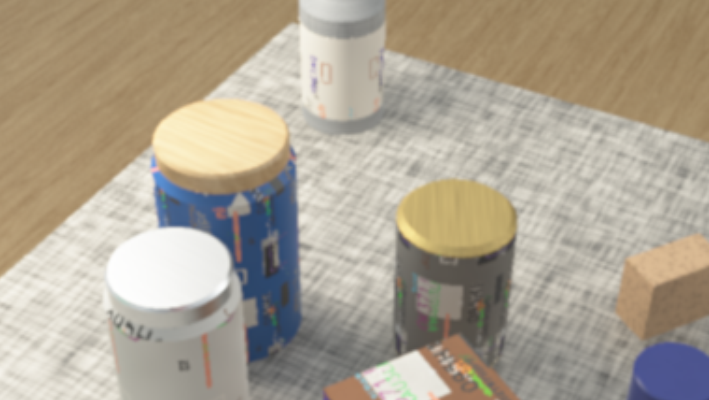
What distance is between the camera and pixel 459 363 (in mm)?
681

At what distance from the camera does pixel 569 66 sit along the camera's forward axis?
2.23 meters

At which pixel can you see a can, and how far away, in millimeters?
(454, 266), 732 millimeters

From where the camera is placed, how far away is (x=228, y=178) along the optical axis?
711 mm

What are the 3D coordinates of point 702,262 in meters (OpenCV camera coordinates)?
(0.227, 0.041, 0.809)

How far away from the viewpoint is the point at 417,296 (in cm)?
75.8

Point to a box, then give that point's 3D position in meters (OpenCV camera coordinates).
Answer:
(670, 286), at (0.204, 0.056, 0.800)

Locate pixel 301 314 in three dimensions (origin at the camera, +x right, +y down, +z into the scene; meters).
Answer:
(-0.035, 0.076, 0.825)

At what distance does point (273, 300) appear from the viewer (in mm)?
776

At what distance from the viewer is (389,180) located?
96.0 cm

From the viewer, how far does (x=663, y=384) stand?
0.71m

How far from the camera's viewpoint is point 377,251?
0.89 meters
